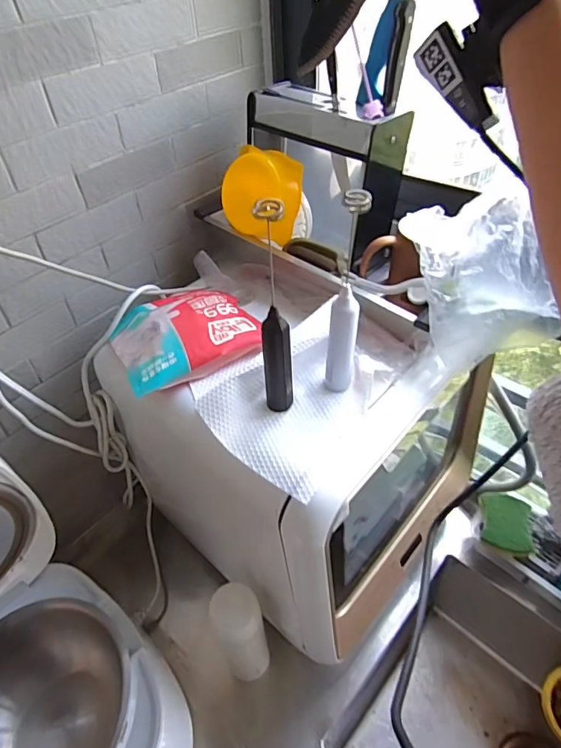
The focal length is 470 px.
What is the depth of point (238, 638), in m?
0.613
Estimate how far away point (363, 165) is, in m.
0.606
